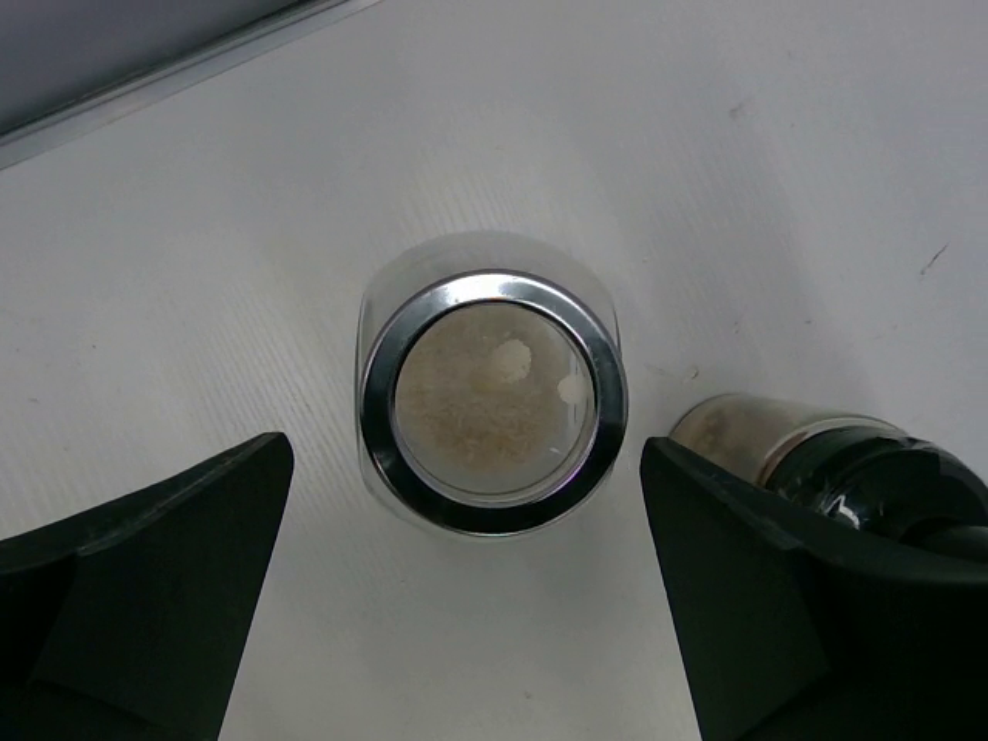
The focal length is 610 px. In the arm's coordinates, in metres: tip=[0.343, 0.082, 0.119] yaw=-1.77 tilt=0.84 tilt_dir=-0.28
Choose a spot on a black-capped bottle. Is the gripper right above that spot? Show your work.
Black-capped bottle: at (828, 456)
Spot straight below the gripper: (453, 413)
Gap right in the picture ≈ 0.096 m
Gap up in the picture ≈ -0.003 m
Picture right, in the arm's axes = (cos(yaw), sin(yaw)) = (cos(-1.77), sin(-1.77)) = (-0.198, -0.980)
Picture up, in the arm's axes = (-sin(yaw), cos(yaw)) = (0.980, -0.198)
Move = gap right × picture right + gap up × picture up = 0.096 × (-0.198, -0.980) + (-0.003) × (0.980, -0.198) = (-0.022, -0.093) m
New position = tip + move = (0.343, 0.082) + (-0.022, -0.093) = (0.321, -0.011) m
Length of the move = √((-0.022)² + (-0.093)²) = 0.096 m
Lined up (within 0.02 m)? 0.096 ≥ 0.02, so no
